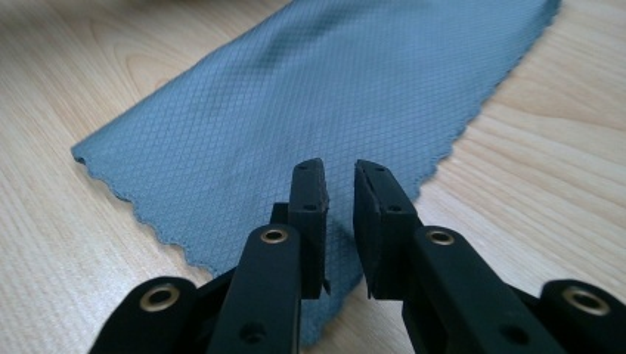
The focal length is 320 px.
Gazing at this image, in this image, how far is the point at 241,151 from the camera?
0.404 ft

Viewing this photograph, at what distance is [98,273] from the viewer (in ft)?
0.364

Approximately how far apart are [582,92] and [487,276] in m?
0.153

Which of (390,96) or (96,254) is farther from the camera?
(390,96)

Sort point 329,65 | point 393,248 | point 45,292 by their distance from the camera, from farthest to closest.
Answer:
point 329,65 → point 45,292 → point 393,248

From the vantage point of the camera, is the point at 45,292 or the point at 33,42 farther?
the point at 33,42

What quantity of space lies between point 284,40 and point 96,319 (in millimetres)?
142

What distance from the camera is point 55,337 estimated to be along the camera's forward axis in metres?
0.101

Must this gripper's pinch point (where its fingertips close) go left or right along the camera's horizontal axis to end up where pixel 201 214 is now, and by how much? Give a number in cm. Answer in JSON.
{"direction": "left", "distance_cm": 4.4}

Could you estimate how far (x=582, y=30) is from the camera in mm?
182

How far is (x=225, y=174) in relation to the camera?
0.377 feet

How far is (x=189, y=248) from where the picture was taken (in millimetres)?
97

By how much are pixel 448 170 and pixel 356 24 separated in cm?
9.9

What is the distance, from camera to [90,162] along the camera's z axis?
132mm

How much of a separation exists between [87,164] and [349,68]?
0.409 ft

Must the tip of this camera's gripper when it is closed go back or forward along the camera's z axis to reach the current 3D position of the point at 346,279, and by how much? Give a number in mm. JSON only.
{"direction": "back", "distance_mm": 19}

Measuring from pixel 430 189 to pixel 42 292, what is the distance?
0.144m

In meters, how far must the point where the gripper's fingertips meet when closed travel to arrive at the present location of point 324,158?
0.016

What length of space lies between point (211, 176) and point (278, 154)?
0.026 metres

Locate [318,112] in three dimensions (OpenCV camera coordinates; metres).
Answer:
(0.002, -0.028, 0.138)

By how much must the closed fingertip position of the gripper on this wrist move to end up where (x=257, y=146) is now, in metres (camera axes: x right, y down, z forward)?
(-0.030, -0.018, 0.012)

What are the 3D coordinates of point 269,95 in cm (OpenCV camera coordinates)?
(-2.0, -3.8, 14.7)

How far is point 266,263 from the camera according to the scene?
0.062 m

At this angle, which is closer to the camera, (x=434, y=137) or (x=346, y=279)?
(x=346, y=279)

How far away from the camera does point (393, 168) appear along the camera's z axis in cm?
11.8

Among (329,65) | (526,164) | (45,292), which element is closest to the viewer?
(45,292)

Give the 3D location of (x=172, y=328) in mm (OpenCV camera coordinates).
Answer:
(-23, 25, 52)
